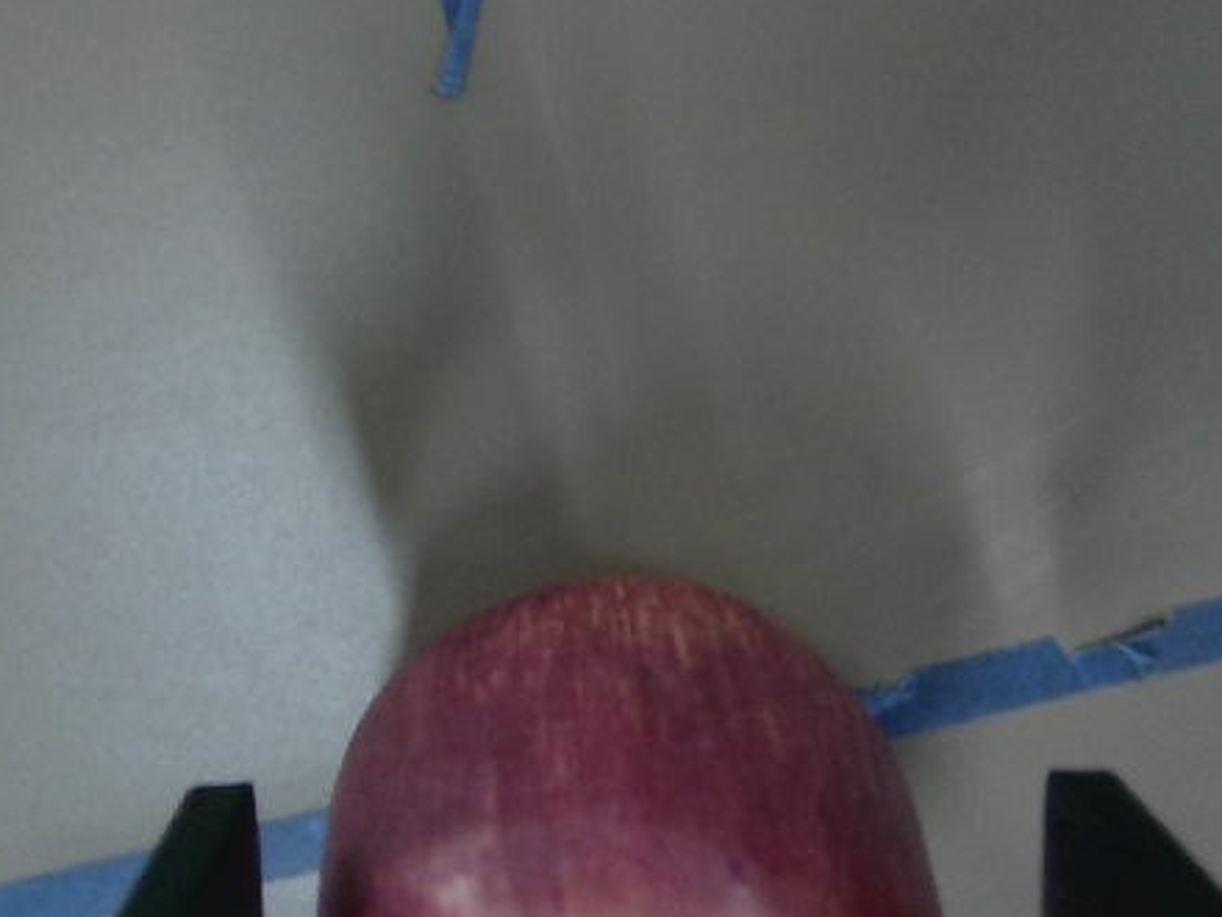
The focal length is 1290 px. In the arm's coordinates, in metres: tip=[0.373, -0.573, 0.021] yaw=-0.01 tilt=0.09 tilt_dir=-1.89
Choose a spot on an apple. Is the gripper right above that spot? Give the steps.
Apple: at (631, 815)
Going straight down, the gripper lands at: (636, 718)
Error right in the image ≈ -0.002 m
Error up in the image ≈ 0.018 m (measured in the arm's xy plane; from this camera angle, the point appears below the landing spot)
Image right, in the arm's axes = (cos(yaw), sin(yaw)) = (cos(-0.01), sin(-0.01)) = (1.000, -0.010)
Image up, in the arm's axes = (-sin(yaw), cos(yaw)) = (0.010, 1.000)
Move = error right × image right + error up × image up = -0.002 × (1.000, -0.010) + 0.018 × (0.010, 1.000) = (-0.002, 0.018) m
Goal = tip + move = (0.373, -0.573) + (-0.002, 0.018) = (0.371, -0.555) m
Length of the move = √((-0.002)² + 0.018²) = 0.018 m
Lined up (within 0.02 m)? 0.018 < 0.02, so yes
